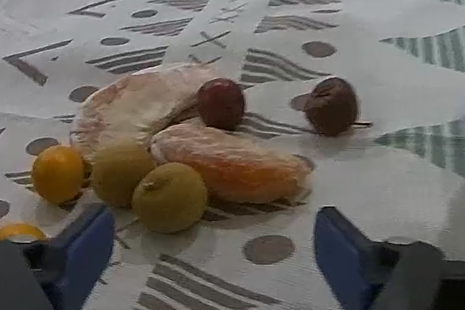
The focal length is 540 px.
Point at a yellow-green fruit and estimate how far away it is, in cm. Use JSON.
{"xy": [171, 197], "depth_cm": 19.3}
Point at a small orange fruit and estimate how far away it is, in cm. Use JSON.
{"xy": [59, 168], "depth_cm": 22.0}
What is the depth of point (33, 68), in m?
0.33
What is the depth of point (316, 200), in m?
0.21
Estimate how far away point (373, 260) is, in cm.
9.2
